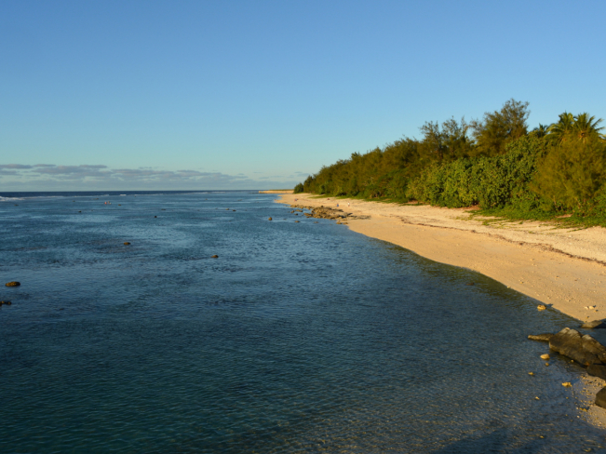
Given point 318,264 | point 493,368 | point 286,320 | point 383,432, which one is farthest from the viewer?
point 318,264

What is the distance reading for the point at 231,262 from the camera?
29802 millimetres

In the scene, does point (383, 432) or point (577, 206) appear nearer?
point (383, 432)

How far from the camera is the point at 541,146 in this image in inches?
1827

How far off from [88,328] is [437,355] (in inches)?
462

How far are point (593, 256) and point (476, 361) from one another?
15740 millimetres

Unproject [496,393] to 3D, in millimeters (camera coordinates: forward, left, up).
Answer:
(10637, -4546, -3905)

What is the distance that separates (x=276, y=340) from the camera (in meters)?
14.7

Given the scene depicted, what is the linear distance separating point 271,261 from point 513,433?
71.7ft

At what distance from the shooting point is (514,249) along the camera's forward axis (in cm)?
2899

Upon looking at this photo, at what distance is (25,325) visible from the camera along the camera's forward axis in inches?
646

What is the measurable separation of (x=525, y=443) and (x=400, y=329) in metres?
7.05

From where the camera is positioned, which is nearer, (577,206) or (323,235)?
(577,206)

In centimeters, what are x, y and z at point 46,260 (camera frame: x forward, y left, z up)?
(3081, 1737, -231)

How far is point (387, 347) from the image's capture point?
45.3ft

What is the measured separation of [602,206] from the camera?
3283cm

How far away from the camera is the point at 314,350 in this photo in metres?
13.7

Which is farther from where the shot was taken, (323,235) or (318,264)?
(323,235)

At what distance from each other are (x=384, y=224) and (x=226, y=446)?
43993mm

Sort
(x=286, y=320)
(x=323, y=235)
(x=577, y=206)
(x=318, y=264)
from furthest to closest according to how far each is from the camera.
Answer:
(x=323, y=235) > (x=577, y=206) > (x=318, y=264) > (x=286, y=320)

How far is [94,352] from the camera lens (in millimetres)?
13726

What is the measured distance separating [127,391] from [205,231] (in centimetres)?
4255

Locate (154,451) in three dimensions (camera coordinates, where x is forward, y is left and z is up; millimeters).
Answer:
(8593, 2824, -4264)
